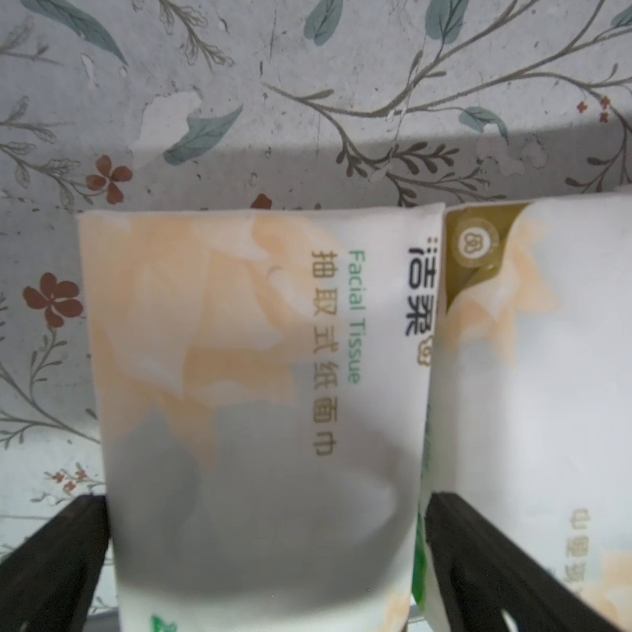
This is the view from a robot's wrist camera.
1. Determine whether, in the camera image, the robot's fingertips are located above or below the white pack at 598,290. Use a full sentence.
In the camera image, the robot's fingertips are below the white pack at 598,290.
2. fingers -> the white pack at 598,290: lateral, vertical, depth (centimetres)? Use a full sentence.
Expressed in the hand's own frame, the displacement to the white pack at 598,290 is 8.1 cm to the right, 5.3 cm up and 1.9 cm forward.
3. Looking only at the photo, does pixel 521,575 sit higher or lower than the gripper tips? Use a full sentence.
Pixel 521,575 is lower in the photo.
